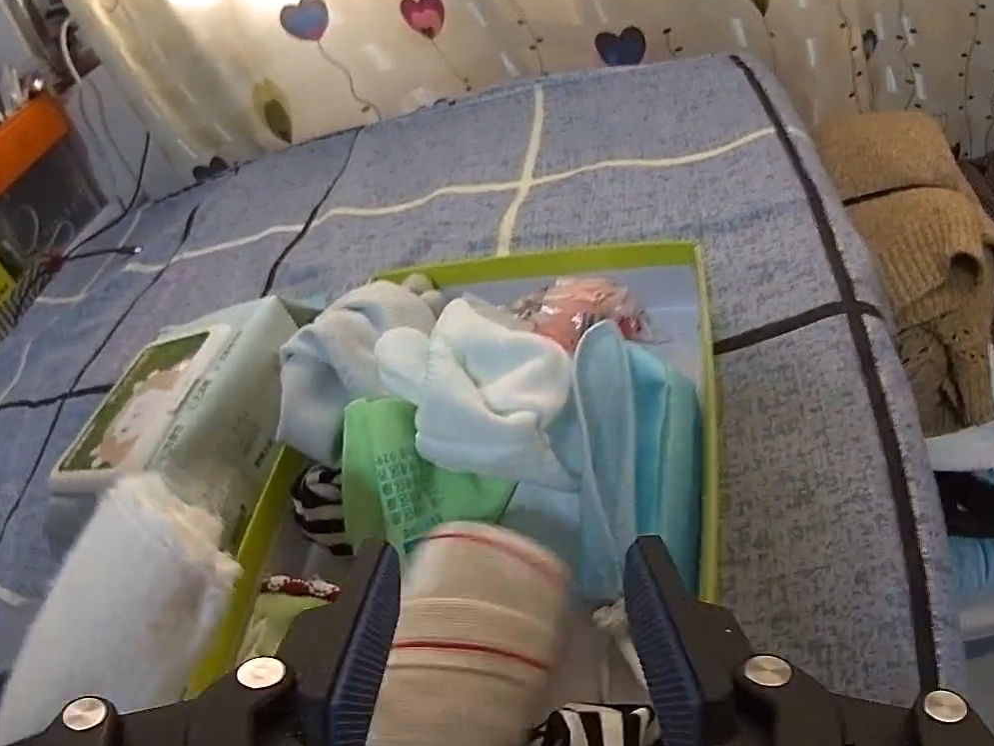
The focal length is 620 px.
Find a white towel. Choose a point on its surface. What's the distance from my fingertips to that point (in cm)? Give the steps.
Where the fingertips would meet: pixel (512, 564), depth: about 12.9 cm
White towel: pixel (485, 385), depth: about 17.5 cm
Forward = object depth - fingertip depth = 17.5 - 12.9 = 4.6 cm
Right of the fingertips: about -0.8 cm
Down from the fingertips: about -3.9 cm
Distance = sqrt(forward^2 + right^2 + down^2) = sqrt(4.6^2 + (-0.8)^2 + (-3.9)^2) = 6.1 cm
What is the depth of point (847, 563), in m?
0.156
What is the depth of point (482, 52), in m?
0.540
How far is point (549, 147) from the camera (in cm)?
39.2
